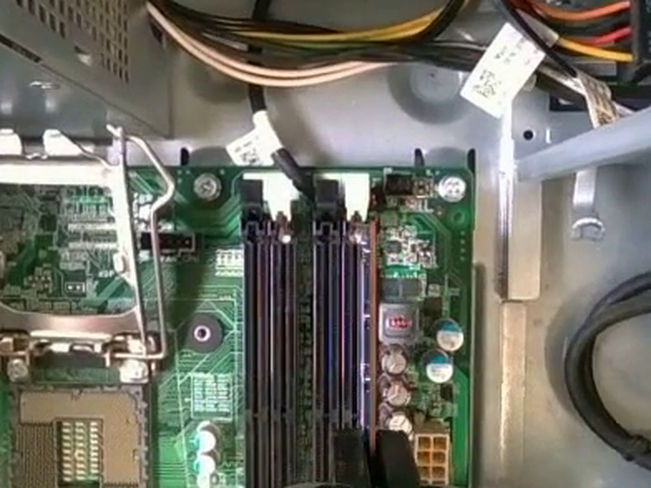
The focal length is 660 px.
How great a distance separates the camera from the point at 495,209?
0.203 m

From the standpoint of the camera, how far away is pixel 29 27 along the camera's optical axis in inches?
4.32

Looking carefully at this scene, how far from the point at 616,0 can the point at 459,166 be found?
0.062 meters

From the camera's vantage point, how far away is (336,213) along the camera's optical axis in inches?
7.19

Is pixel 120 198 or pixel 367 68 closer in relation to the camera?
pixel 120 198

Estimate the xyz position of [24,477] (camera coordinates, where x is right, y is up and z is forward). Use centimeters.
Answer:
(-9.2, -7.1, 19.5)

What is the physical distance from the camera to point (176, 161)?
0.204m

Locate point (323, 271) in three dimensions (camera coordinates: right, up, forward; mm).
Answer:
(-1, -8, 189)

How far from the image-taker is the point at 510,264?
200 millimetres

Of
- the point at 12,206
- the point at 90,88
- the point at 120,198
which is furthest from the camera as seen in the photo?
the point at 12,206

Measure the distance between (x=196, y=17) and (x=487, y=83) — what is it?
0.081 meters

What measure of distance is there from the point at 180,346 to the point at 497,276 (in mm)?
100

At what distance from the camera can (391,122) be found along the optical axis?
0.672 feet

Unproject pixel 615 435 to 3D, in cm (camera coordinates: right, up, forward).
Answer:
(9.0, -6.0, 20.1)

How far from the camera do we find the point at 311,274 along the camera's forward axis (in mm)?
190

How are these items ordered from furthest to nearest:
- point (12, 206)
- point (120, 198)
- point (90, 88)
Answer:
point (12, 206), point (120, 198), point (90, 88)

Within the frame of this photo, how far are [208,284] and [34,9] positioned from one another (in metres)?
0.099

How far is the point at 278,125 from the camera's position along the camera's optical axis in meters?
0.204

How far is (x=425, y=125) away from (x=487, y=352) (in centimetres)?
7.4

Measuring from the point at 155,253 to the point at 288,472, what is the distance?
0.247 feet

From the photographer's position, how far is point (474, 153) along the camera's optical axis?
0.203 metres

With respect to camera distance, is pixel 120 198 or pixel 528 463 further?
pixel 528 463
